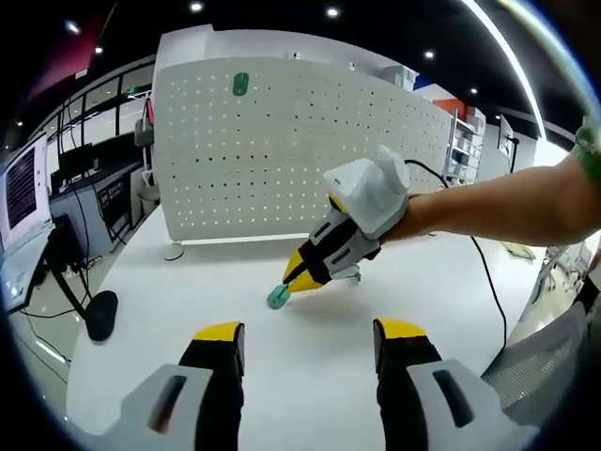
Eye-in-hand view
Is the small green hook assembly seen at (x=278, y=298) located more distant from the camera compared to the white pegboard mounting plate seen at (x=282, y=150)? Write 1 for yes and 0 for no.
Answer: 0
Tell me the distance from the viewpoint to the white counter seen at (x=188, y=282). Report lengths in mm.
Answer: I'd estimate 287mm.
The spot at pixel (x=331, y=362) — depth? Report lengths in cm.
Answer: Its depth is about 20.0cm.
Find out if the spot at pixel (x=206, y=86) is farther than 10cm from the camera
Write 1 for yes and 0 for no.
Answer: 1
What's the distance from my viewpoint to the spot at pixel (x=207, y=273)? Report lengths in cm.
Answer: Close to 31.3cm.
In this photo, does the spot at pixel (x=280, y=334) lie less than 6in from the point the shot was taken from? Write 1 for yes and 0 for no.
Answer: 0
